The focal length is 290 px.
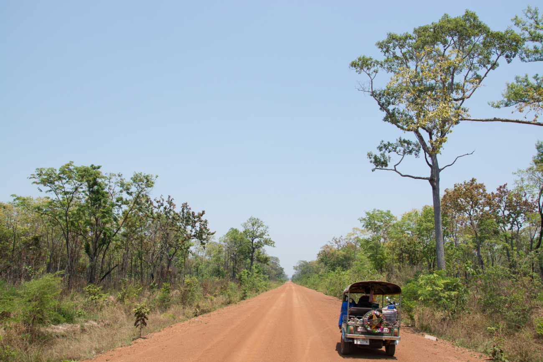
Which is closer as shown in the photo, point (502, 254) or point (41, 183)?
point (41, 183)

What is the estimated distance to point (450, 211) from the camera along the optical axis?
28453 mm

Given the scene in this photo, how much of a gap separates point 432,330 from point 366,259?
2047 centimetres

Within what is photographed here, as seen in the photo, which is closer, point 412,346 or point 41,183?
point 412,346

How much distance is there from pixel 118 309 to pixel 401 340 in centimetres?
1394

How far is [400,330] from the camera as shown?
1160 centimetres

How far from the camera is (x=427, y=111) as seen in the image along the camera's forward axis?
9.90m

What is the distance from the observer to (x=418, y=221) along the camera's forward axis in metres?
29.4

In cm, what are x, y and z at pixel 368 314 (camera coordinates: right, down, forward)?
(256, 352, 764)

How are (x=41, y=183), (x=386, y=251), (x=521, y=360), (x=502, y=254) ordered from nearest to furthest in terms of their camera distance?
(x=521, y=360) → (x=41, y=183) → (x=502, y=254) → (x=386, y=251)

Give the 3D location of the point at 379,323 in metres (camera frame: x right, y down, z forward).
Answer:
(2.82, 3.71, 7.51)

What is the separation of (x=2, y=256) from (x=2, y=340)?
74.6ft

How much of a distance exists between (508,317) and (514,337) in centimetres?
131

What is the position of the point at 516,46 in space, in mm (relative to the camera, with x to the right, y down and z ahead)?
(12301, -6775, 14539)

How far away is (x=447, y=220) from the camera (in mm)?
28734

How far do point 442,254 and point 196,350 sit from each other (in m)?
13.3

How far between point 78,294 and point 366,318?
17.9 meters

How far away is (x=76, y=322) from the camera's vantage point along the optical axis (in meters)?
13.2

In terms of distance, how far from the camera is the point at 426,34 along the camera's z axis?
54.9 ft

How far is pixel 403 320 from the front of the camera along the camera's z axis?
13211 millimetres

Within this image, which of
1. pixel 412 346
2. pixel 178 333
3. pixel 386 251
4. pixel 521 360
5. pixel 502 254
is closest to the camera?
pixel 521 360

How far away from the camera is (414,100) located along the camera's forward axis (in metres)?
11.2

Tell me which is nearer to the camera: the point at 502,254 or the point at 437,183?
the point at 437,183
